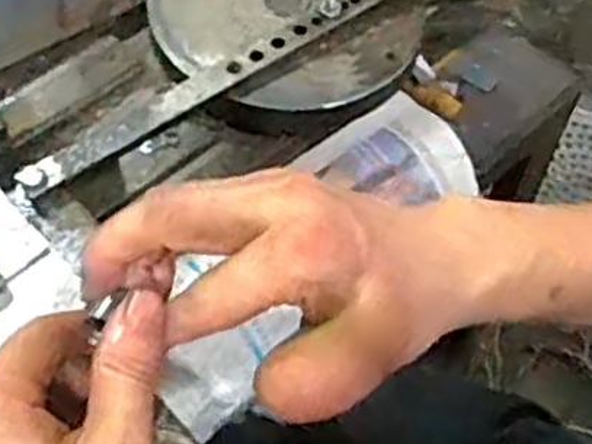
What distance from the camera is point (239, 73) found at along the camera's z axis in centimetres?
61.0

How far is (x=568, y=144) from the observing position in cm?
166.4

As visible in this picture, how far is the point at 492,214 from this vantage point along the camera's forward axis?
1.187 feet

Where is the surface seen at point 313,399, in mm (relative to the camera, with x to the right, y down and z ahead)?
(6, 59, 313)

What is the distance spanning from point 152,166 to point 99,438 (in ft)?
1.190

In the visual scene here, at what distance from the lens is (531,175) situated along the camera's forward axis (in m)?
0.867

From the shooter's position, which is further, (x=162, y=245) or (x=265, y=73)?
(x=265, y=73)

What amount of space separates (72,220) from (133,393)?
28.3 cm

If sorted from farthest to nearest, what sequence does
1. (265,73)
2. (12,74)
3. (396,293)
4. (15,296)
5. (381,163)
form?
(12,74), (381,163), (265,73), (15,296), (396,293)

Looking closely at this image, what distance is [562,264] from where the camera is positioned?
35.6cm

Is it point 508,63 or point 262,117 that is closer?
point 262,117

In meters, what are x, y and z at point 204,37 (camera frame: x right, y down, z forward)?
(-0.062, -0.125, 0.642)

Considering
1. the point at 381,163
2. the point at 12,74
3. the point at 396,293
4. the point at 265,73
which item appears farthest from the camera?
the point at 12,74

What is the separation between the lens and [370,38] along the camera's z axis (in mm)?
648

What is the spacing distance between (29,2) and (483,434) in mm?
488

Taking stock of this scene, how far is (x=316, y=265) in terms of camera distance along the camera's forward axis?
0.298 m

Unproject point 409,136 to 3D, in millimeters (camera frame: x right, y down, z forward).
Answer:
(88, -67, 735)

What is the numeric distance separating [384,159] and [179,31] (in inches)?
7.28

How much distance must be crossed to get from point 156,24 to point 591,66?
56.34 inches

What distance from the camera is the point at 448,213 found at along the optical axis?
13.84 inches

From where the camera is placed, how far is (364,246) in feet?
1.007

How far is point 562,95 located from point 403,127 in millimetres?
184

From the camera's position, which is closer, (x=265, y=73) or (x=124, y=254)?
(x=124, y=254)
